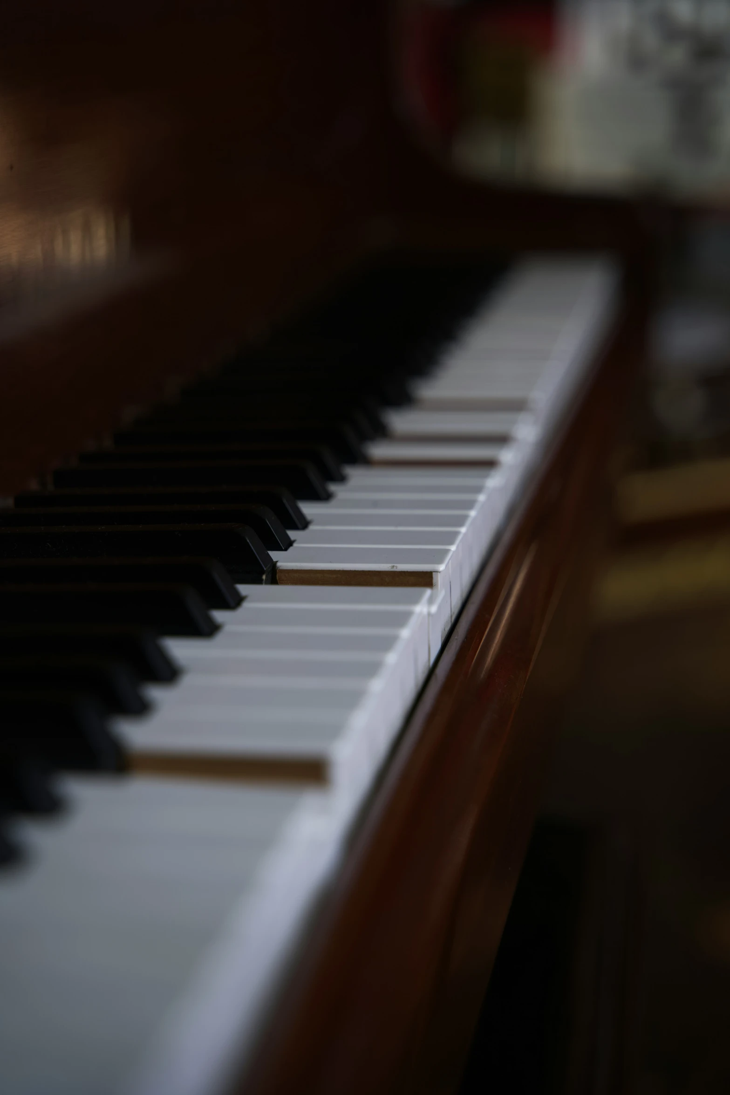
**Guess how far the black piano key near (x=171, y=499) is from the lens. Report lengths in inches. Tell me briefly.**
Approximately 21.1in.

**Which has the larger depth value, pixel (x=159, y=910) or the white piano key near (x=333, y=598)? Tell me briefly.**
The white piano key near (x=333, y=598) sits farther back.

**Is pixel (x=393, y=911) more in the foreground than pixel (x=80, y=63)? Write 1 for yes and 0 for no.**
1

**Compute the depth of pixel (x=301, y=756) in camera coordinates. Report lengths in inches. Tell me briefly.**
I'd estimate 14.6in.

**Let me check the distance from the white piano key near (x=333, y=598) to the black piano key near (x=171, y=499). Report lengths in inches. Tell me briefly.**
3.6in or so.

